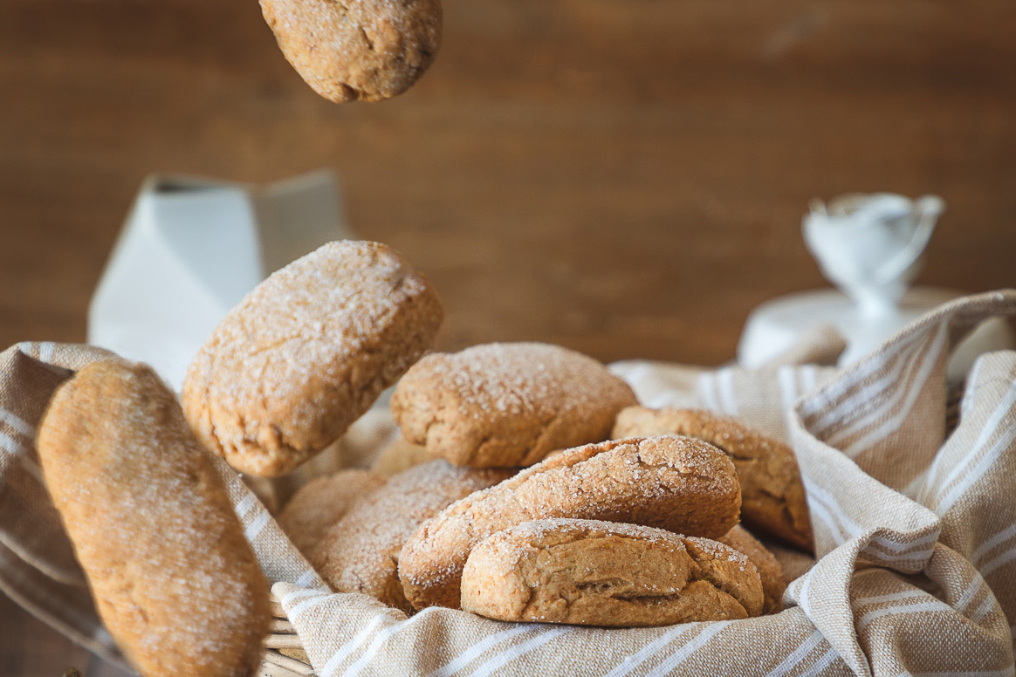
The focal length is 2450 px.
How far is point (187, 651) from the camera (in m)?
0.56
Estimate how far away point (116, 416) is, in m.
0.55
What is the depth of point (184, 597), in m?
0.55
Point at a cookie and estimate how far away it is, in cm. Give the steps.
Location: (579, 496)
Edges: (402, 551), (731, 465)
Size in the image = sqrt((731 - 402)^2 + (551 - 465)^2) = 340 px
Actual size ≈ 8.9 cm
Depth = focal length * actual size / size in the image = 2450 * 8.9 / 340 = 64.1 cm
